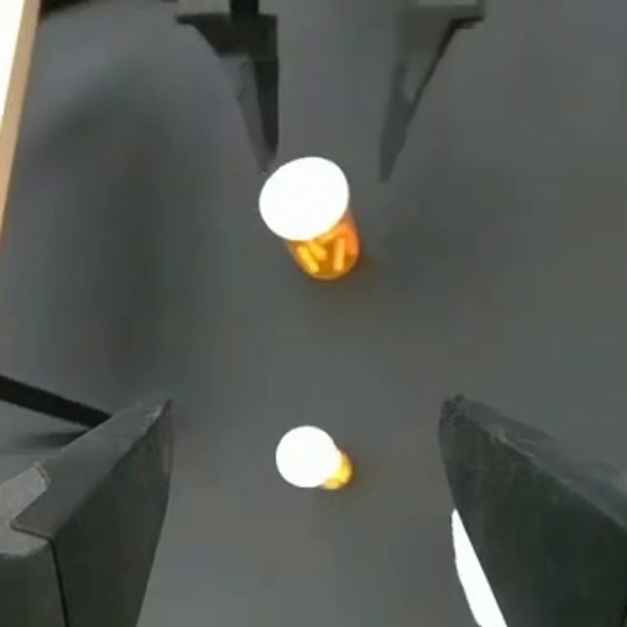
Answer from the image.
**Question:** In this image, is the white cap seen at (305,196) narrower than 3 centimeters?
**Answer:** No.

